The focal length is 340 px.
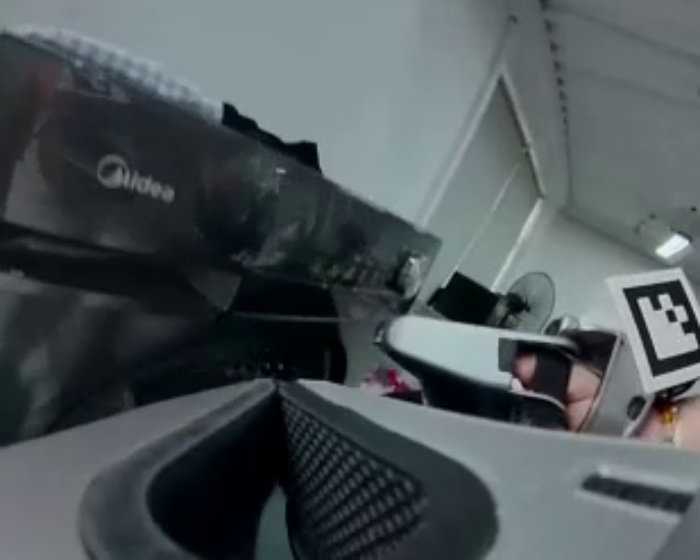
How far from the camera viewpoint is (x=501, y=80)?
225.4 centimetres

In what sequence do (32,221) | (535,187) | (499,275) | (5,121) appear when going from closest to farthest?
(5,121), (32,221), (535,187), (499,275)

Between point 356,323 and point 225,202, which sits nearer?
point 225,202

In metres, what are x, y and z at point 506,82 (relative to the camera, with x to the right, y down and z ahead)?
(1.231, -1.406, 2.265)

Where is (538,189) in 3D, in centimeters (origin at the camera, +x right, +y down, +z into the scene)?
(264.0, -115.7, 451.1)

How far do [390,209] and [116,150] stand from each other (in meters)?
1.784

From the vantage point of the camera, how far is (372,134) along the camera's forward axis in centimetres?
143.6

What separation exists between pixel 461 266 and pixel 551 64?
6.846 feet

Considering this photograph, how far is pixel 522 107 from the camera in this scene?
2585 mm

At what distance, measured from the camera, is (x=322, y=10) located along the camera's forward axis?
0.931 m

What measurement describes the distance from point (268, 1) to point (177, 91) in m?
0.720

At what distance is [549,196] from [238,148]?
5471 mm

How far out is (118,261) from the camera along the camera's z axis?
0.175 m

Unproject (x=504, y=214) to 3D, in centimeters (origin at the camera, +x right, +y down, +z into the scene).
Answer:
(180.4, -71.1, 389.6)

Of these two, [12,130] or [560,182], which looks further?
[560,182]

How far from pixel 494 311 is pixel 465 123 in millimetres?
1376

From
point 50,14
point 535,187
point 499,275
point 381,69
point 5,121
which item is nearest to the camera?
point 5,121

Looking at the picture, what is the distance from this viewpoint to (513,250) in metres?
5.059

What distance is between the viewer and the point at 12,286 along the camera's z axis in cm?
13.4

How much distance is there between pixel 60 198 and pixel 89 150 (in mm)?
30

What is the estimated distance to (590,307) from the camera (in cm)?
502.9

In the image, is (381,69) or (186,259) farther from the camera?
(381,69)

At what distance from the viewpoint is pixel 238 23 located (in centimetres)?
77.8
